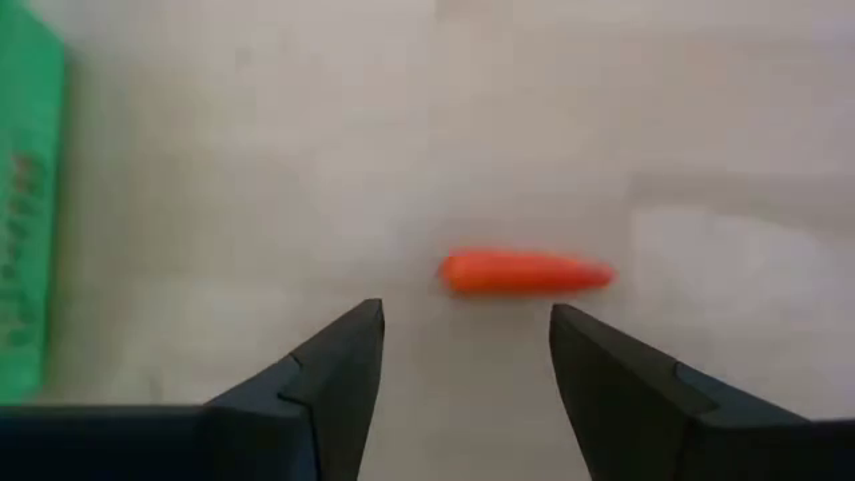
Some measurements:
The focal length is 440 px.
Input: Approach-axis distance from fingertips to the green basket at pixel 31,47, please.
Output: 0.053m.
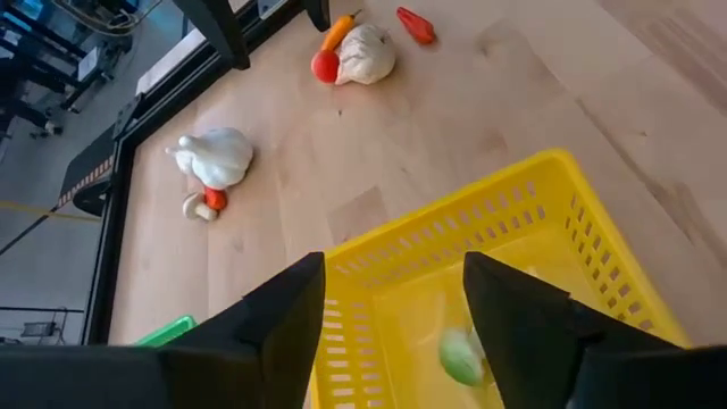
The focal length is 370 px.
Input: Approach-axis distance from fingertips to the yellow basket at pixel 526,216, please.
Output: 0.085m.
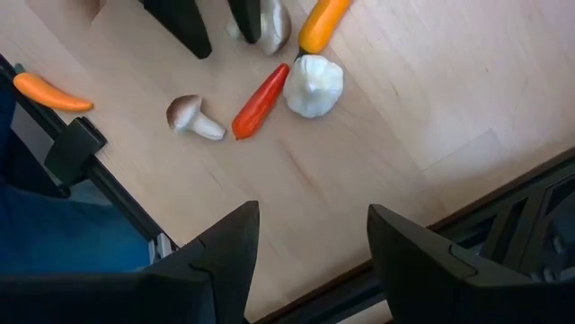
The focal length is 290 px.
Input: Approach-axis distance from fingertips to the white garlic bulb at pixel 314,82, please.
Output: 0.067m.
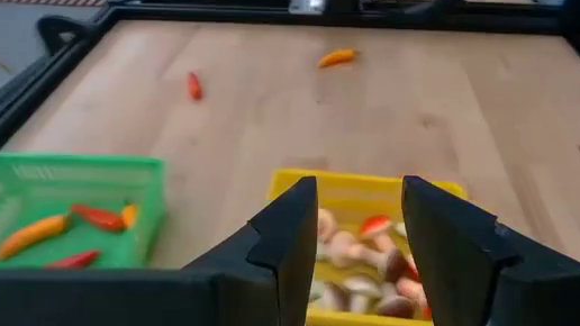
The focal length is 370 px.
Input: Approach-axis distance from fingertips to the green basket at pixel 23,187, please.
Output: 0.185m.
